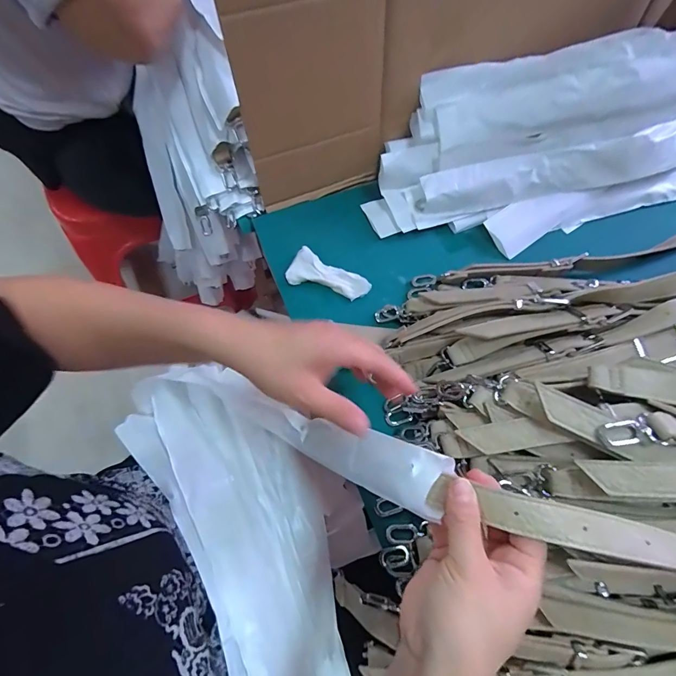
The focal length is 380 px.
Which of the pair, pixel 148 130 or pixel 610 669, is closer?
pixel 610 669

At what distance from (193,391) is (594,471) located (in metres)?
0.455

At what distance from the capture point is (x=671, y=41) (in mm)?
453

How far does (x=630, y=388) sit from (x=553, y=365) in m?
0.063

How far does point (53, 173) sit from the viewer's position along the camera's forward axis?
2.481 ft

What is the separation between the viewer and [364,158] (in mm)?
504

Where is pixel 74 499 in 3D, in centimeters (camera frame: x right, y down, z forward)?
(-16.2, 9.9, 23.5)

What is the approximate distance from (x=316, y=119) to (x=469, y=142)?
182 mm

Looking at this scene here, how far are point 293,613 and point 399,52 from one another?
23.46 inches

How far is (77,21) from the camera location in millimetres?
475

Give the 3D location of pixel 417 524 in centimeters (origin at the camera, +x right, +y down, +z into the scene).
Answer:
(7.4, 17.3, 35.4)

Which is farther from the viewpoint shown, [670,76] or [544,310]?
[670,76]

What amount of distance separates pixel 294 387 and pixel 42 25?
0.593m

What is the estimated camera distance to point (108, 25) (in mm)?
481

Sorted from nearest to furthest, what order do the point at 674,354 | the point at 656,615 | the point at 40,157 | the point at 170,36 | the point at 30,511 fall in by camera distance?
the point at 30,511 → the point at 656,615 → the point at 674,354 → the point at 170,36 → the point at 40,157

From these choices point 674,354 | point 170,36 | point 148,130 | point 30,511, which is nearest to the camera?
point 30,511

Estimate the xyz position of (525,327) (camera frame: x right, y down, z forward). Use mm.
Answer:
(179, -10, 363)

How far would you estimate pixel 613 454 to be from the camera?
27.4 centimetres

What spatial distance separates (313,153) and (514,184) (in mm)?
255

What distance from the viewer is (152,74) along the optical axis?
1.741 feet

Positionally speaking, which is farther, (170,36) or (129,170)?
(129,170)

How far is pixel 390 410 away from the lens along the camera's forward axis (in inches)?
15.54

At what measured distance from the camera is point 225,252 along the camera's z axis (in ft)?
2.020
